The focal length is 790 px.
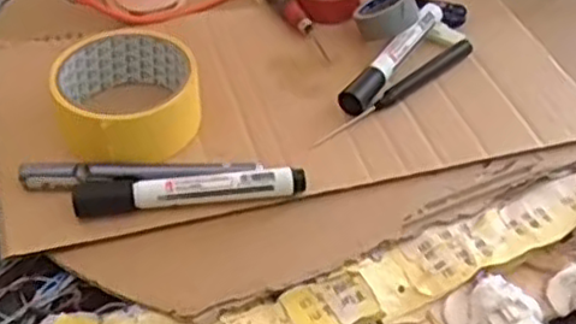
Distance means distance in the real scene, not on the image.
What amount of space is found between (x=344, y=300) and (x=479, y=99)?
0.625ft

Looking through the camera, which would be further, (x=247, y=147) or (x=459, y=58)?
(x=459, y=58)

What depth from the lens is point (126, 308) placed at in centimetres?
41.3

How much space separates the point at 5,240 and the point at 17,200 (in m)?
0.026

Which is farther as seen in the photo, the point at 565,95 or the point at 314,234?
the point at 565,95

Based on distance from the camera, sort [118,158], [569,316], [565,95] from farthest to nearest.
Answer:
[565,95] > [118,158] > [569,316]

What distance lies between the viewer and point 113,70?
1.727ft

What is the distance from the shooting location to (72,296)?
42.5 centimetres

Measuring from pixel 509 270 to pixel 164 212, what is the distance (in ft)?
0.647

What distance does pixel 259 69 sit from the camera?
1.808 ft

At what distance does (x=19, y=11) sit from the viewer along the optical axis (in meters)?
0.588

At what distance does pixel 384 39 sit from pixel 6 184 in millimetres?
277

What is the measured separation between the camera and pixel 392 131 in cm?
50.9

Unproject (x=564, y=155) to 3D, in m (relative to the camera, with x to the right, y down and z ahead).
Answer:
(0.174, -0.004, 0.498)

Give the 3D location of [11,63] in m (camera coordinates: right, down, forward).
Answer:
(-0.192, -0.068, 0.546)

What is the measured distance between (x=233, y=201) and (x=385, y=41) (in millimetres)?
180

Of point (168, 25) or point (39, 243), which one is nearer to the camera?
point (39, 243)

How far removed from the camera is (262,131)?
1.660 feet

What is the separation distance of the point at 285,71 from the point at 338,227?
0.138 m

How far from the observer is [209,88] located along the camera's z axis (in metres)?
0.533

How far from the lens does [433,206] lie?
1.531ft

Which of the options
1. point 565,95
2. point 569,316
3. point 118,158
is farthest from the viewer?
point 565,95

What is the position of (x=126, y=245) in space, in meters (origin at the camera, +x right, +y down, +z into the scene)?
(-0.092, 0.047, 0.451)
